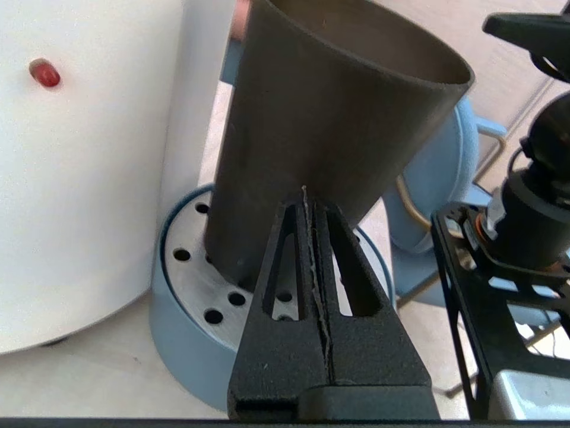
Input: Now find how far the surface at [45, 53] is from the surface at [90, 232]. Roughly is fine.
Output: 7 cm
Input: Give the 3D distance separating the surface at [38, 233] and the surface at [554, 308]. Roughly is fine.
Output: 43 cm
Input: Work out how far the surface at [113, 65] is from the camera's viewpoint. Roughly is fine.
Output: 12 cm
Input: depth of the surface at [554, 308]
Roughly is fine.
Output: 38 cm
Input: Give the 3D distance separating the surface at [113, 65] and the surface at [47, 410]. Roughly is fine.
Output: 15 cm
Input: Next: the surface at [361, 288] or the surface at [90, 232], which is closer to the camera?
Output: The surface at [361, 288]
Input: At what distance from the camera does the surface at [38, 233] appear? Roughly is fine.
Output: 14 cm
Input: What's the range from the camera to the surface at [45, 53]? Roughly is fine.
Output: 11 cm
